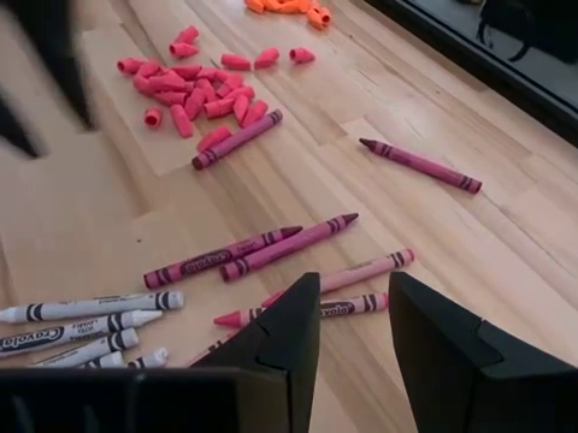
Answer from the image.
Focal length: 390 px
Distance from the fingertips to the pink crayon at [330, 227]: 0.13 m.
